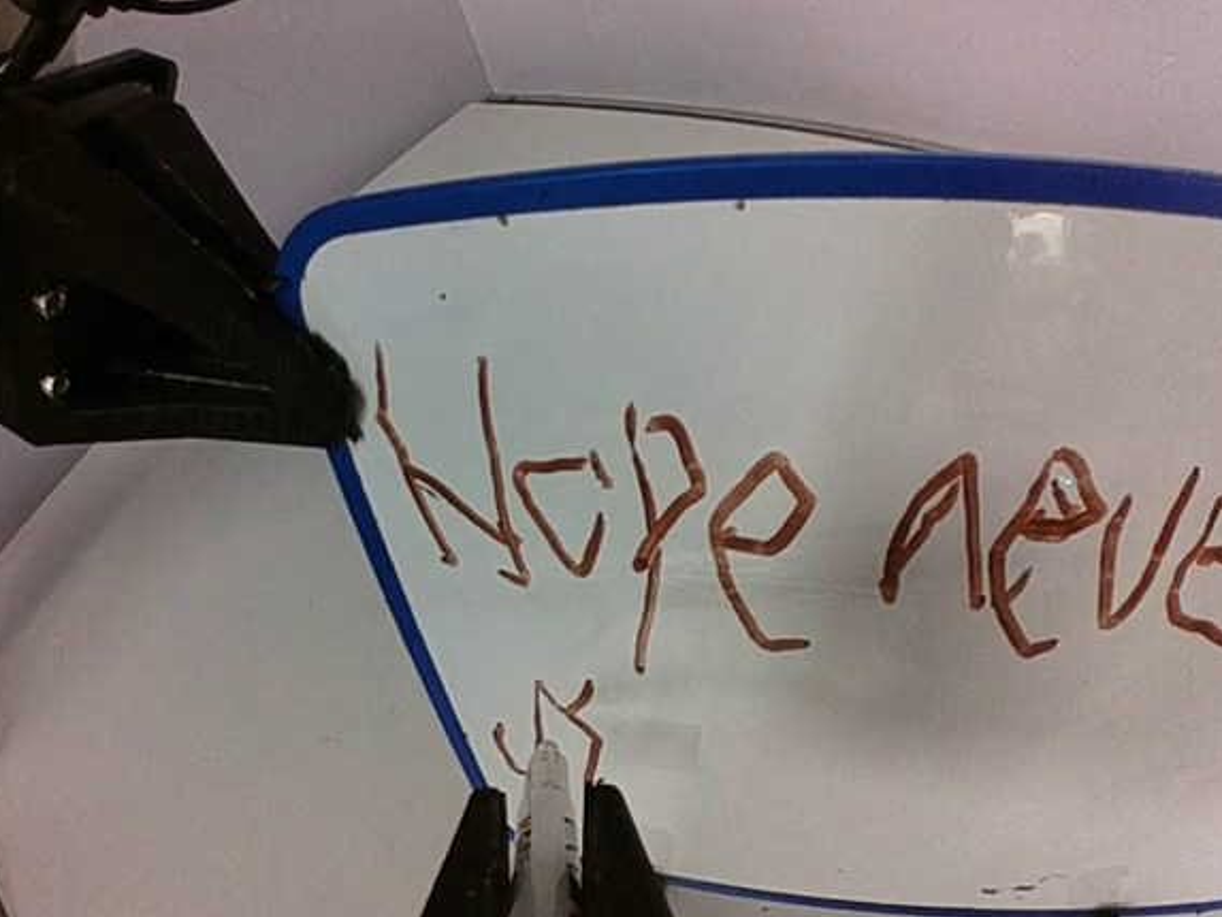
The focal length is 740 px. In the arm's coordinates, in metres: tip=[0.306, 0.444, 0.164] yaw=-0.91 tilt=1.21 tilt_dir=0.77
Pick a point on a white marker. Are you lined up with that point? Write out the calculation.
White marker: at (544, 911)
Spot straight below the gripper: (566, 808)
Error right in the picture: about 0.001 m
Error up in the picture: about -0.016 m
Picture right, in the arm's axes = (cos(yaw), sin(yaw)) = (cos(-0.91), sin(-0.91)) = (0.614, -0.790)
Picture up, in the arm's axes = (-sin(yaw), cos(yaw)) = (0.790, 0.614)
Move = error right * picture right + error up * picture up = 0.001 * (0.614, -0.790) + (-0.016) * (0.790, 0.614) = (-0.012, -0.011) m
Target = tip + move = (0.306, 0.444) + (-0.012, -0.011) = (0.294, 0.433) m
Length of the move = sqrt((-0.012)^2 + (-0.011)^2) = 0.016 m
Lined up (within 0.02 m)? 0.016 < 0.02, so yes
